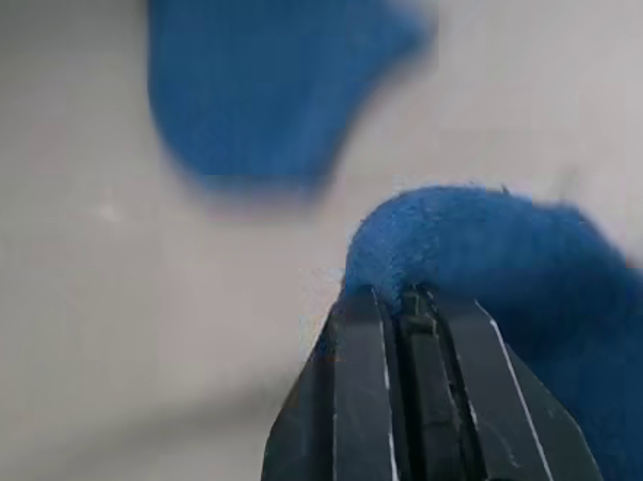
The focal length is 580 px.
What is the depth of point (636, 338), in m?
0.097
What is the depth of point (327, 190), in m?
0.146
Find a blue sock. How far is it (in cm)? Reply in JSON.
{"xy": [276, 34], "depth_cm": 16.9}
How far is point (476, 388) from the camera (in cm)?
6.5
